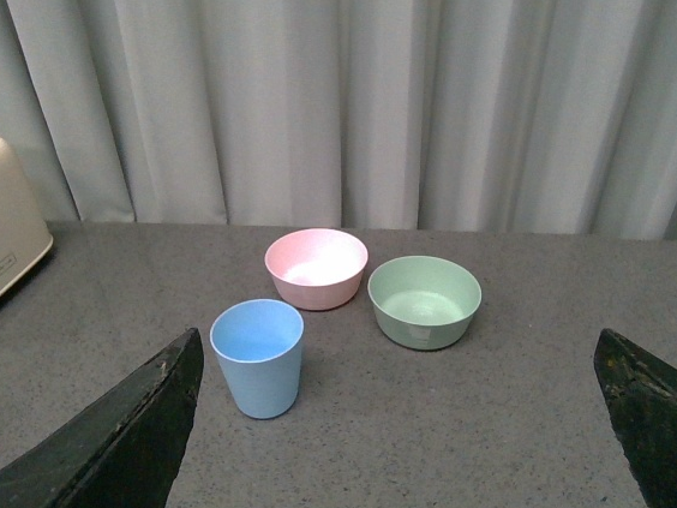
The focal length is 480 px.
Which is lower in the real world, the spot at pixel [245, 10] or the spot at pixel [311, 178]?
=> The spot at pixel [311, 178].
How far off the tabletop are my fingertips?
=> Approximately 281 millimeters.
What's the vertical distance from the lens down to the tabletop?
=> Approximately 351 millimeters.
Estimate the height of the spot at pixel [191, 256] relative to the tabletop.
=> Approximately 0 millimeters.
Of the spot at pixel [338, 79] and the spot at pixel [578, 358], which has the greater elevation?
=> The spot at pixel [338, 79].
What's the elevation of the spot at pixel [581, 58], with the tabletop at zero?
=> Approximately 243 millimeters.
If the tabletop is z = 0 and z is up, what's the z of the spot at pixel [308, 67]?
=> Approximately 234 millimeters.
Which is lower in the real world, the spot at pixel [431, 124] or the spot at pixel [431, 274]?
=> The spot at pixel [431, 274].
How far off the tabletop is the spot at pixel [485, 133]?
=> Approximately 147 millimeters.
